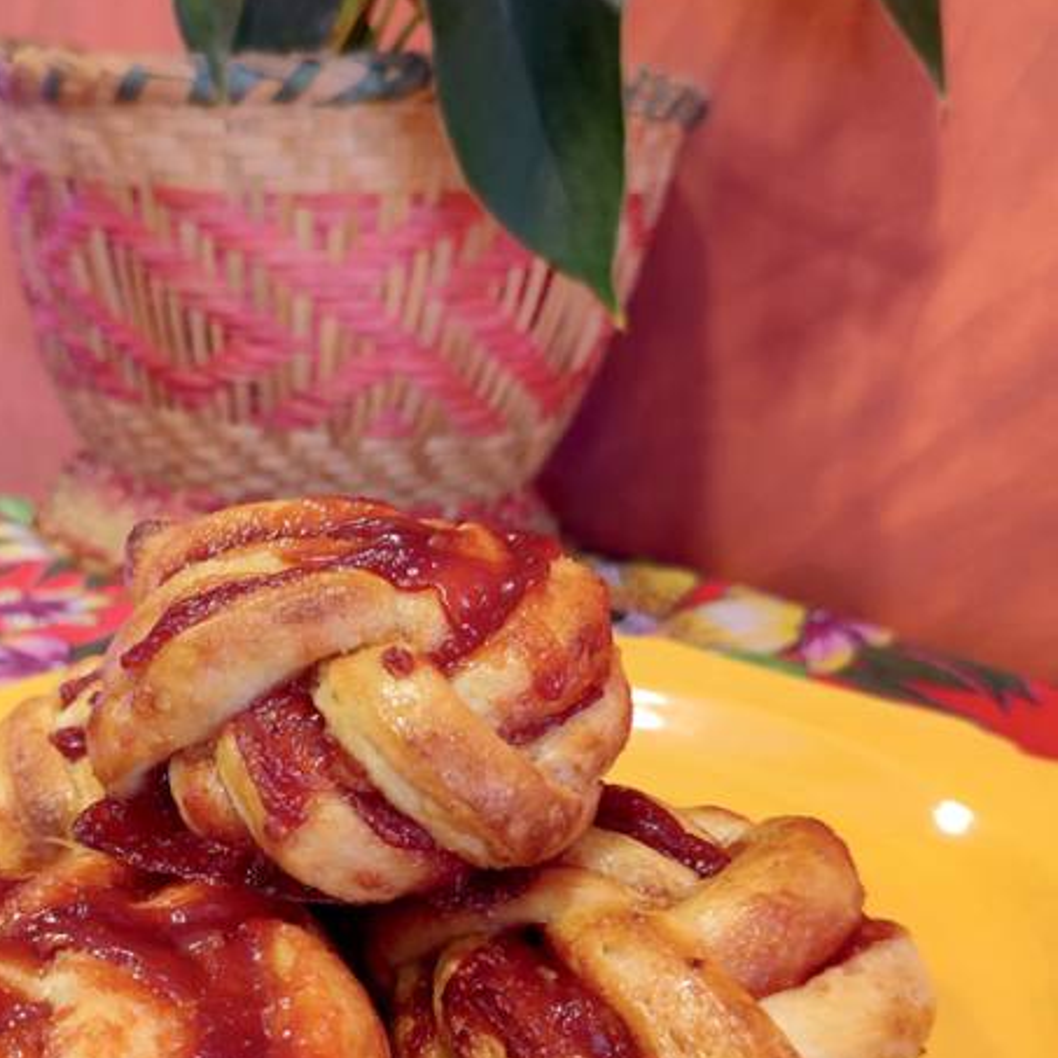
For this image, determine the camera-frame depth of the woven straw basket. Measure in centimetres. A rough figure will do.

around 54 cm

